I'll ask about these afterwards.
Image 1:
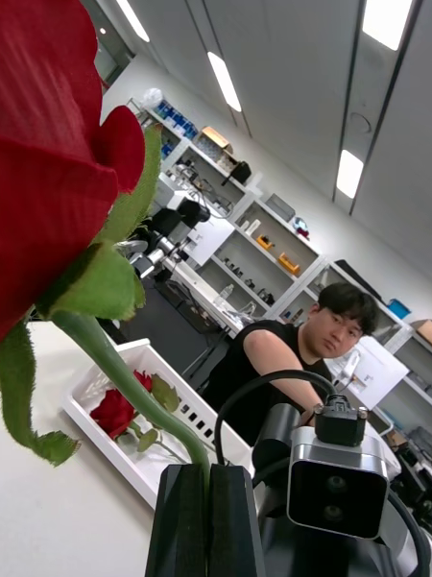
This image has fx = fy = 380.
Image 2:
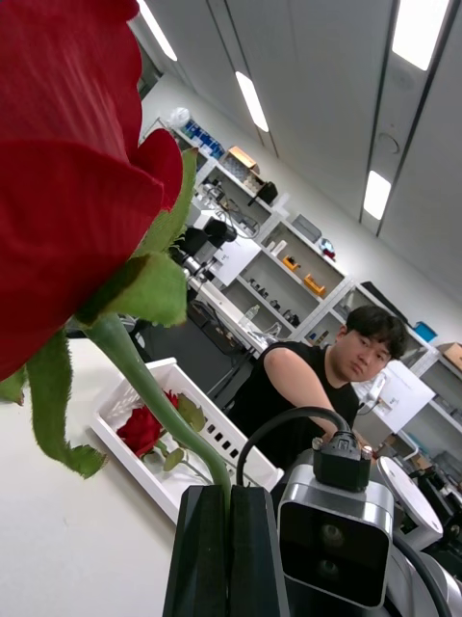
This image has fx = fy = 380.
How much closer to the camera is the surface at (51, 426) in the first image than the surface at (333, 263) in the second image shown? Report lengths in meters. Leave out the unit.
5.01
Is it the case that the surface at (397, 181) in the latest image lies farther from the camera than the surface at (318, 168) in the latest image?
No.
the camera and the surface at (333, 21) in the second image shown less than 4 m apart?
Yes.
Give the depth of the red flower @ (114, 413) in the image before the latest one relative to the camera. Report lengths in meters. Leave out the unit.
0.67
